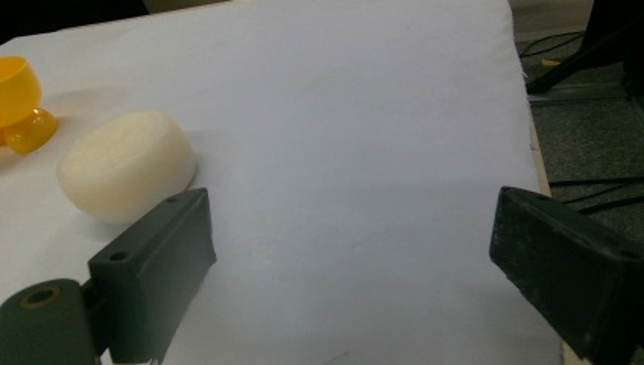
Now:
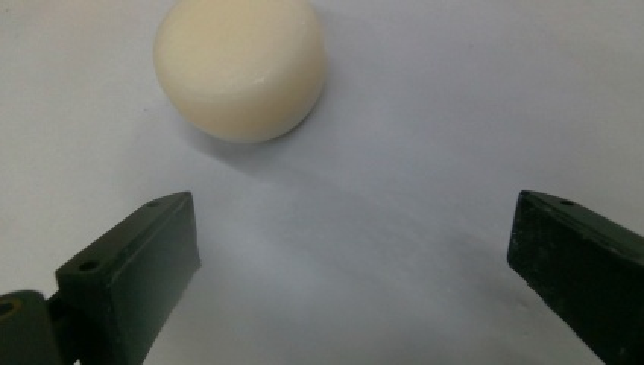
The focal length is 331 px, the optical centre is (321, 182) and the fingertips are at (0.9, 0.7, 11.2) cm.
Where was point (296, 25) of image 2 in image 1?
[159, 122]
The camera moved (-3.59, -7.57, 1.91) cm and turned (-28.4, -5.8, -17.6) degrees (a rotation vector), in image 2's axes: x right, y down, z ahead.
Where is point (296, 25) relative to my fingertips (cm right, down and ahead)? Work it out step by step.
In image 1: (159, 122)
Lens distortion: small
Without the rotation = (159, 122) rotated by (28.4, 5.8, 17.6) degrees = (219, -132)
Shift in y = -132 − 25 = -157 px
Pixels from centre = -132 − 182 = -314 px
Depth = (focal length × move down − pixels from centre × move ahead) ÷ shift = (331 × (-7.57) − (-314) × 1.91) ÷ (-157) = (-2505.67 − (-599.74)) ÷ (-157) = -1905.93 ÷ (-157) = 12.1 cm
Right of the camera = (x − centre x) × depth ÷ focal length = (296 − 321) × 12.1 ÷ 331 = -0.9 cm
Down from the camera = (y − centre y) × depth ÷ focal length = (25 − 182) × 12.1 ÷ 331 = -5.7 cm
From the fingertips = (right, down, depth) − fingertips = (-0.9, -5.7, 12.1) − (0.9, 0.7, 11.2) = (-1.8, -6.4, 0.9) cm
Is that point where the fingertips would close? no
